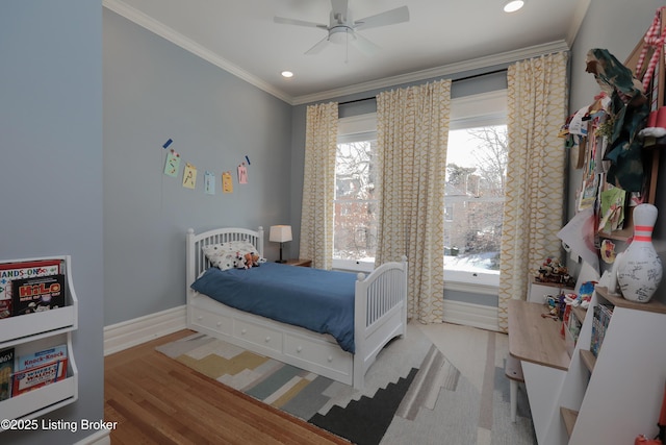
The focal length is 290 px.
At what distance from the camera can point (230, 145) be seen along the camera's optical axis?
3.49 metres

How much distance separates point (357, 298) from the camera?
2.02 meters

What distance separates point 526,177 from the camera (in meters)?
2.93

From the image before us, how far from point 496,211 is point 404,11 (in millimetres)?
2275

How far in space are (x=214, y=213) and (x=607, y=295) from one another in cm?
331

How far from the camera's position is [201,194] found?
3176 mm

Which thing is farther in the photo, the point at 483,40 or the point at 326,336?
the point at 483,40

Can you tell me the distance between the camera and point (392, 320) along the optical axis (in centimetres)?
269

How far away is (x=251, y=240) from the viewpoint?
3.80 metres

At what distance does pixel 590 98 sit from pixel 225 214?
3578 millimetres

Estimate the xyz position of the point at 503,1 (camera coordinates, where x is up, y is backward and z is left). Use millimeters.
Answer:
(1775, -2328, -1369)

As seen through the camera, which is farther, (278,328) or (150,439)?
(278,328)

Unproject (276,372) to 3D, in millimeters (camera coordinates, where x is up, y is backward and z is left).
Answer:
(-1159, -2238, 439)

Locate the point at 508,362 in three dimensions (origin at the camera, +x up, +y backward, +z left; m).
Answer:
(-0.88, -1.83, -1.11)

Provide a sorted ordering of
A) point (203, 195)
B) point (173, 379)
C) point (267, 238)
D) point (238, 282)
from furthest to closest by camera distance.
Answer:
point (267, 238) → point (203, 195) → point (238, 282) → point (173, 379)

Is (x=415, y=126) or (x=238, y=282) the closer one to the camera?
(x=238, y=282)

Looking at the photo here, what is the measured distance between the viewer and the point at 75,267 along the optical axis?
4.41 feet

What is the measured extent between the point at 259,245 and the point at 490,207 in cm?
286

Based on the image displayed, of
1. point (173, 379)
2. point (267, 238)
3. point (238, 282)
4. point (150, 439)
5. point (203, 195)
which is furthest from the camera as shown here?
point (267, 238)

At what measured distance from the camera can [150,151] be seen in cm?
272

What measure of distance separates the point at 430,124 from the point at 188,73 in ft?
8.82

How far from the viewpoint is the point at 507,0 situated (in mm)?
2312

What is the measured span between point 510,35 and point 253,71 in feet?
9.24
